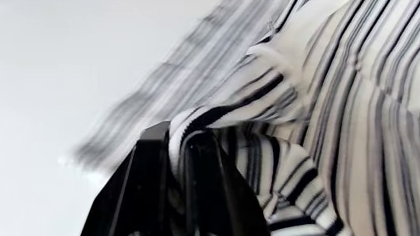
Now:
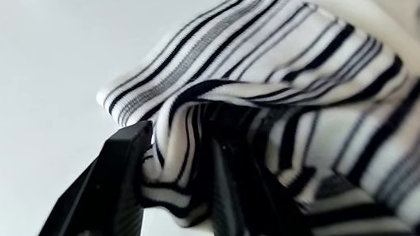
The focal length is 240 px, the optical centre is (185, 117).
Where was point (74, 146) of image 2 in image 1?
[19, 174]
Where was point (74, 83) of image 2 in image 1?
[12, 140]
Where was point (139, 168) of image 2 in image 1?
on the gripper
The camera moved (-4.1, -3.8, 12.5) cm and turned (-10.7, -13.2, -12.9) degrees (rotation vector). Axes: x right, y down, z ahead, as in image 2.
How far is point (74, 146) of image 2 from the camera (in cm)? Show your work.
In image 1: (19, 174)
Lens distortion: small
Without the rotation = (19, 174) rotated by (10.7, 13.2, 12.9) degrees = (89, 97)
Parallax in y = 97 - 146 = -49 px
Pixels from centre = 97 - 117 = -20 px
Depth = (focal length * move down - pixels from centre * move ahead) / parallax = (240 * (-3.8) - (-20) * 12.5) / (-49) = (-912 - (-250)) / (-49) = -662 / (-49) = 13.5 cm
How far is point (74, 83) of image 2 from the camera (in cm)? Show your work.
In image 1: (12, 140)
Lens distortion: small
Without the rotation = (12, 140) rotated by (10.7, 13.2, 12.9) degrees = (87, 66)
Parallax in y = 66 - 83 = -17 px
Pixels from centre = 66 - 117 = -51 px
Depth = (focal length * move down - pixels from centre * move ahead) / parallax = (240 * (-3.8) - (-51) * 12.5) / (-17) = (-912 - (-637.5)) / (-17) = -274.5 / (-17) = 16.1 cm
